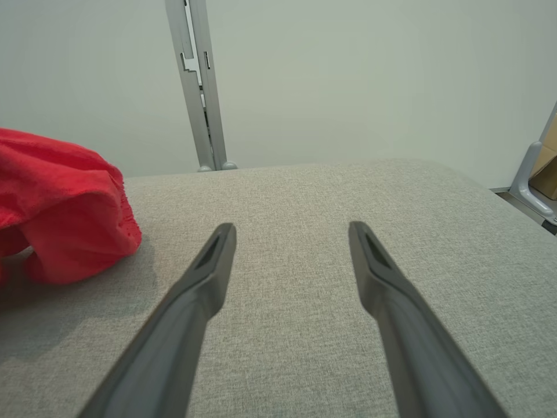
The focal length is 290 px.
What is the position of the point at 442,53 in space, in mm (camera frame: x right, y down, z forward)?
(332, -315, 561)

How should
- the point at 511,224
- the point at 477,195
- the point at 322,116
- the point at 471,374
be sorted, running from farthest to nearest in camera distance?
the point at 322,116, the point at 477,195, the point at 511,224, the point at 471,374

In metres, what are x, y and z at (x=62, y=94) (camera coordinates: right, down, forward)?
(-0.429, -0.228, 0.558)

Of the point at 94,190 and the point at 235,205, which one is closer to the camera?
the point at 94,190

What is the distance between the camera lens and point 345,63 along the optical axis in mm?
586

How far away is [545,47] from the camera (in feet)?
1.77

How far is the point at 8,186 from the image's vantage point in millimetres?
175

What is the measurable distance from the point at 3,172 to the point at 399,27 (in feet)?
2.09

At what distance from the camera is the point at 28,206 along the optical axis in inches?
6.89

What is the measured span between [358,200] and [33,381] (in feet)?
1.04

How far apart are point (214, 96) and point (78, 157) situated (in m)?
0.46

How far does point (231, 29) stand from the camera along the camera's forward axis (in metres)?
0.55

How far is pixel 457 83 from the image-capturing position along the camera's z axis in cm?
59.5

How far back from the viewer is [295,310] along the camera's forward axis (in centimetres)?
20.8

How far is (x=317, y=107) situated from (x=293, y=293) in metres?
0.52

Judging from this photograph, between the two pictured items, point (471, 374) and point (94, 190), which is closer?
point (471, 374)

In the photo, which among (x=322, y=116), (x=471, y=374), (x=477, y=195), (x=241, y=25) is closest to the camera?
(x=471, y=374)

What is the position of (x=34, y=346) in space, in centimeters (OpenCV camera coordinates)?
(-16.3, 9.2, 18.6)

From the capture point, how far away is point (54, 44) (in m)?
0.51

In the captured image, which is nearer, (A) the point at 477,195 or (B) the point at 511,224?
(B) the point at 511,224

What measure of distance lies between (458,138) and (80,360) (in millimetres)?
793

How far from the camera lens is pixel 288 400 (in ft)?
0.54

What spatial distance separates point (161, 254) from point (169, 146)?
1.520 feet
